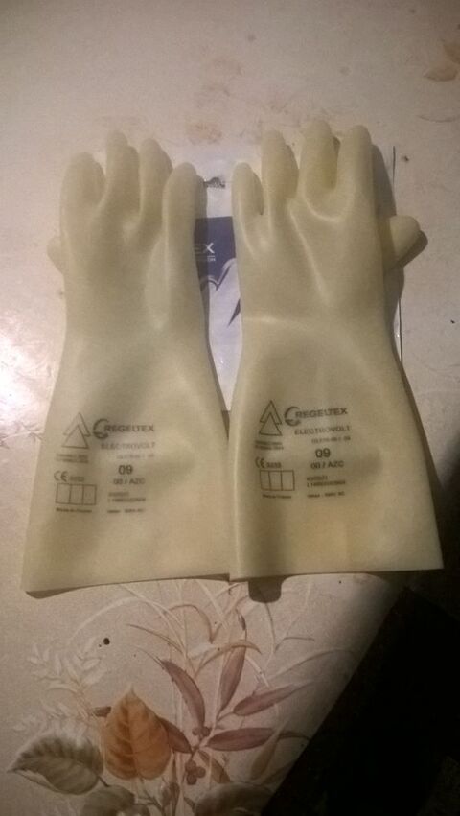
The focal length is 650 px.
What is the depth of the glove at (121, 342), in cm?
49.5
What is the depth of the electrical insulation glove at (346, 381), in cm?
49.7
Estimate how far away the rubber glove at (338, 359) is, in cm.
49.7
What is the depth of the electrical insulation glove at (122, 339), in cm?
49.5
